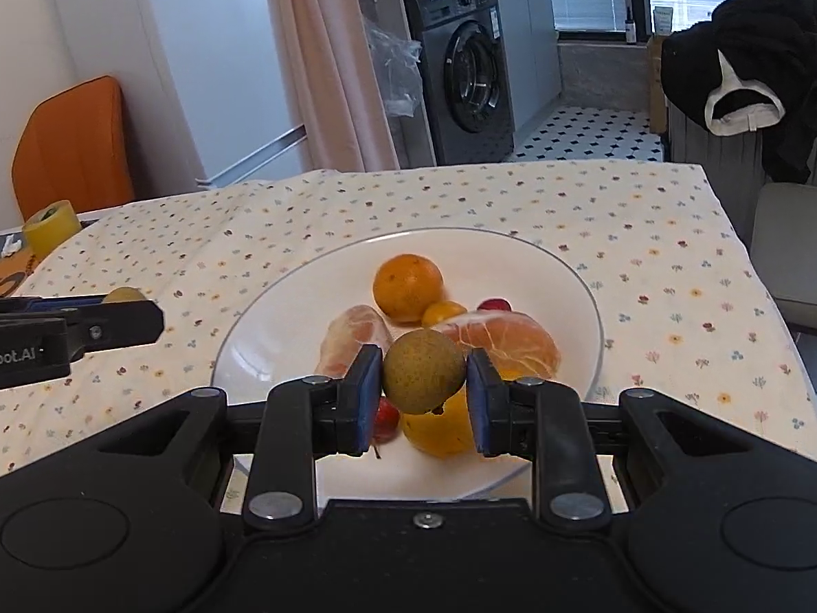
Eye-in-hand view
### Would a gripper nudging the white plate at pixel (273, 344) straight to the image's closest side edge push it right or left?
left

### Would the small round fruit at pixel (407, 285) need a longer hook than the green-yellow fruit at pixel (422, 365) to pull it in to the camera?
yes

